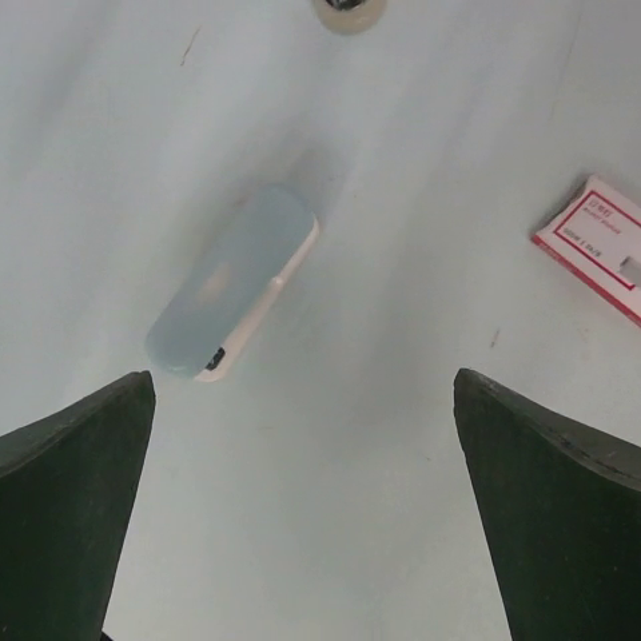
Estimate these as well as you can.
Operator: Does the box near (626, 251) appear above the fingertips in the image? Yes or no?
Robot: yes
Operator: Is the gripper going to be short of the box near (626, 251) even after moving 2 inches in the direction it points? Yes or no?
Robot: yes
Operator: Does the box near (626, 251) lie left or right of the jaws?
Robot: right
